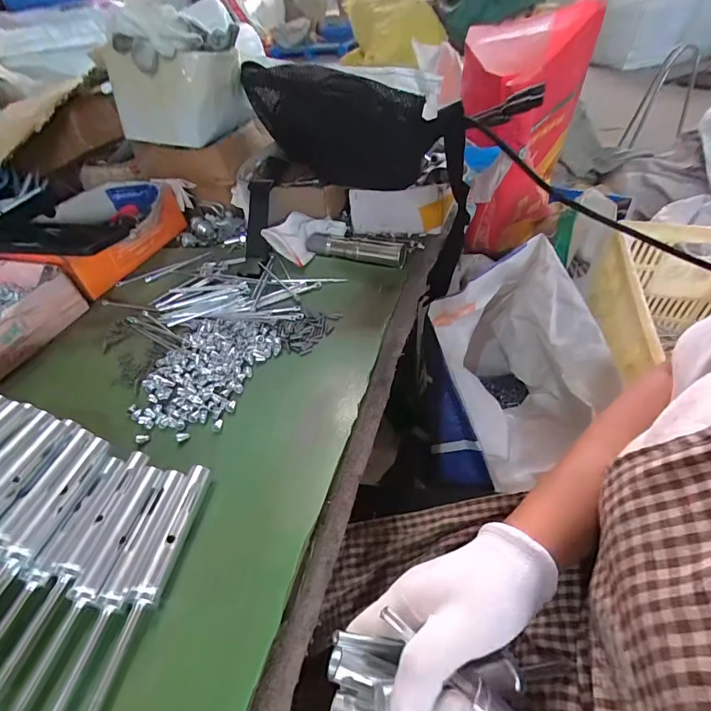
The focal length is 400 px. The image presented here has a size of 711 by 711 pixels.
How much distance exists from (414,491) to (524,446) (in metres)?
0.19

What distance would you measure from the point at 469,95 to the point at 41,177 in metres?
0.76

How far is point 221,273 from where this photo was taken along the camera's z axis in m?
0.48

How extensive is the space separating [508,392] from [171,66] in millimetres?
805

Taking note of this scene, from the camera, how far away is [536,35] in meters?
0.80

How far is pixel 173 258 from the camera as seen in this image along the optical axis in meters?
0.54

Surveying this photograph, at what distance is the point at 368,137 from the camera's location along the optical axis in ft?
1.61

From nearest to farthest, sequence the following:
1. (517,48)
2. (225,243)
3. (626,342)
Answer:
(225,243)
(626,342)
(517,48)

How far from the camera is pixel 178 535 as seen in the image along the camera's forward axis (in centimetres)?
26.0

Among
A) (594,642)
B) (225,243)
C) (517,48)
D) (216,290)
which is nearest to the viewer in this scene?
(594,642)

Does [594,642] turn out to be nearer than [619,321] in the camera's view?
Yes

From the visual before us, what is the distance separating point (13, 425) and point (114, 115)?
0.47m

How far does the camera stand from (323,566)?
0.26m

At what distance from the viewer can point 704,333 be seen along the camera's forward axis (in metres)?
0.29

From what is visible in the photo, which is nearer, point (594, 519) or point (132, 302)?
point (594, 519)

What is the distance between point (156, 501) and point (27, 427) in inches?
4.50

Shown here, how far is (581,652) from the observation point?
0.25 meters

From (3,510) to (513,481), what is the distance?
59.4cm

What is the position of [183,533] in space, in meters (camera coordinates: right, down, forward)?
(-0.113, 0.117, 0.262)

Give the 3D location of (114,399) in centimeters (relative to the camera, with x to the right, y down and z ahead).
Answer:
(-22.1, 4.1, 36.6)

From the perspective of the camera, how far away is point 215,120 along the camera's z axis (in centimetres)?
49.6

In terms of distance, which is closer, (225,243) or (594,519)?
(594,519)

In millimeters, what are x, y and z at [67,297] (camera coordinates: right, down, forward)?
(-315, -64, 436)
